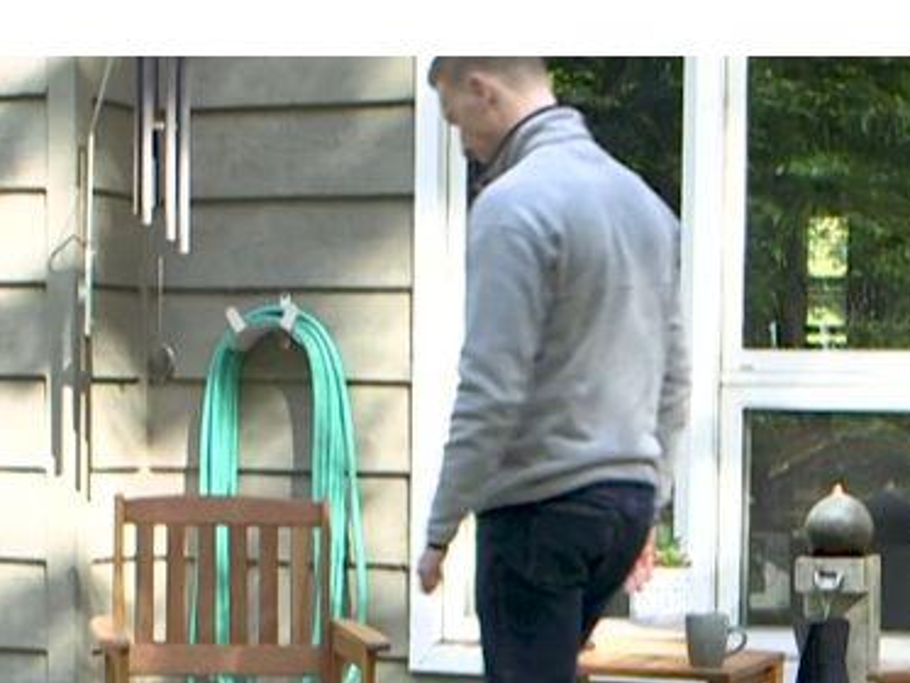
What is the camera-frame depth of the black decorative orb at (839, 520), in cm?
625.4
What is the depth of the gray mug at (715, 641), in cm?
475.8
